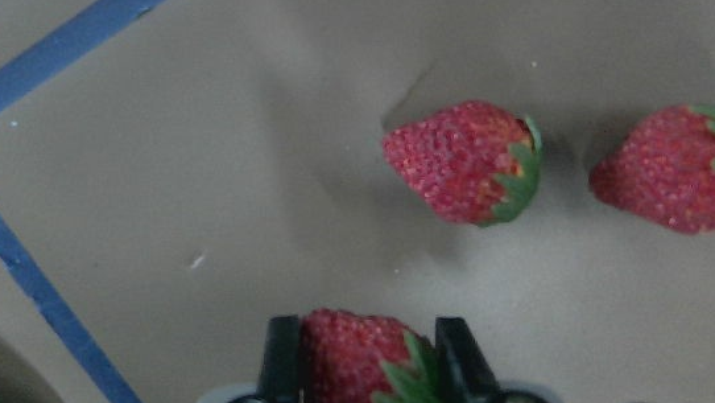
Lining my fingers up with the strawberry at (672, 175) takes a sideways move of 6.8 cm right.
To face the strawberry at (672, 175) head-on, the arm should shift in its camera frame up.
